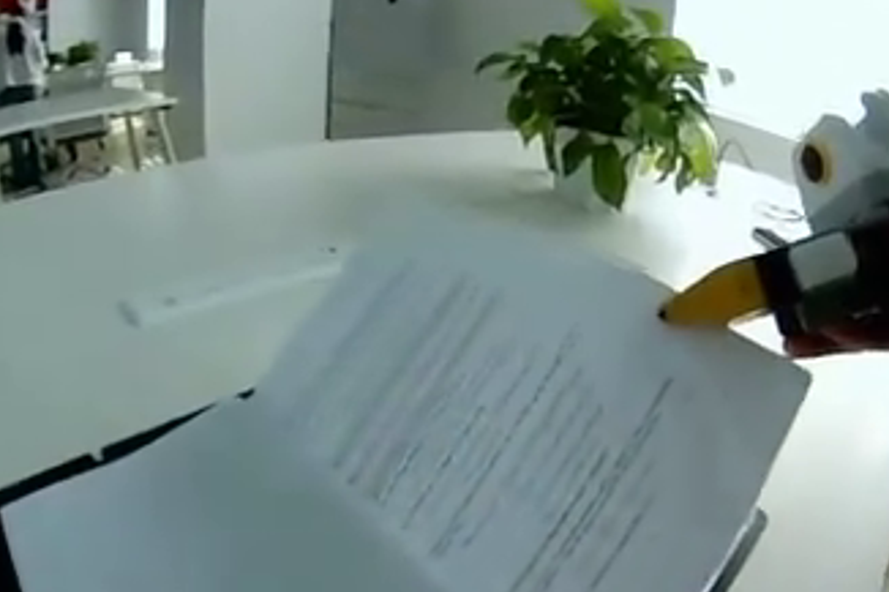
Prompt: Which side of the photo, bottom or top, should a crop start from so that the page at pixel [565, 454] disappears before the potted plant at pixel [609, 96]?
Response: bottom

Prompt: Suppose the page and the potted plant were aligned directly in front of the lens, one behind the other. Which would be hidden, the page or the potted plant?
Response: the potted plant

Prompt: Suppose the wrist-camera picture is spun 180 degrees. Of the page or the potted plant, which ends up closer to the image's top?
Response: the page

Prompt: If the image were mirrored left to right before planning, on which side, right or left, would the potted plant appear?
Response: left

